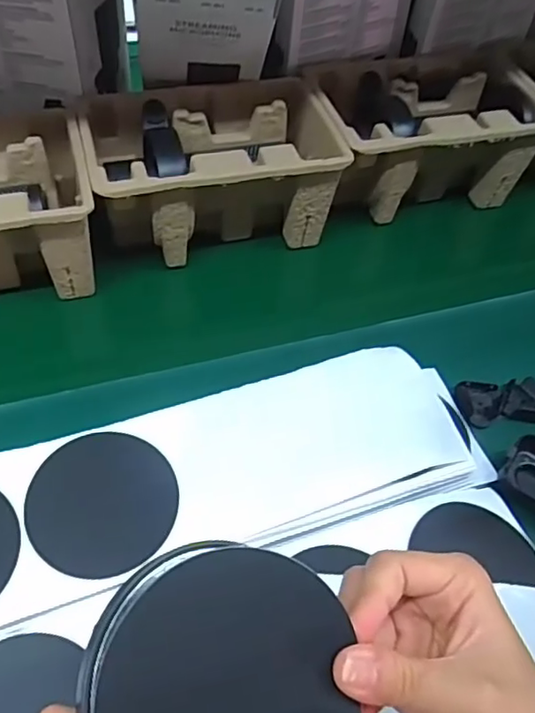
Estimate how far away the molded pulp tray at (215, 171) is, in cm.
56.2
